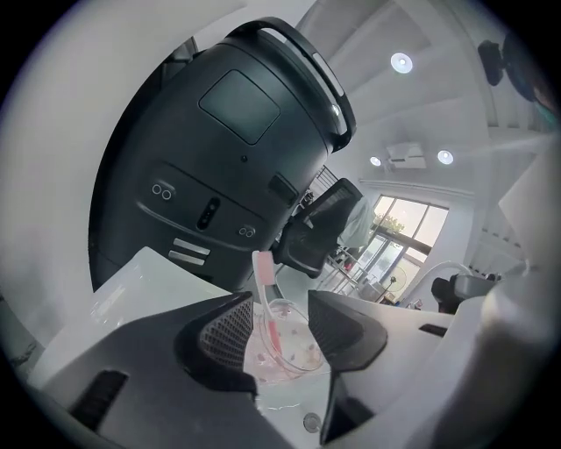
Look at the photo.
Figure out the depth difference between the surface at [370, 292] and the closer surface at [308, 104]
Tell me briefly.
317 cm.
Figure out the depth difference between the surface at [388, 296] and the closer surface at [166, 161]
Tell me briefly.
294 cm.
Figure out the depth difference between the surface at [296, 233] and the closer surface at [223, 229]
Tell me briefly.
41 cm.
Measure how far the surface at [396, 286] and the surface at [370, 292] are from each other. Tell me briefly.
Close to 94 cm.
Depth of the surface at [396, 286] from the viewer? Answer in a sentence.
The camera is 323 cm from the surface at [396, 286].
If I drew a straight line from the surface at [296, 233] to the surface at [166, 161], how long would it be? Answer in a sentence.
It comes to 65 cm.
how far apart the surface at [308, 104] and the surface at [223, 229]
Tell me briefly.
41 cm
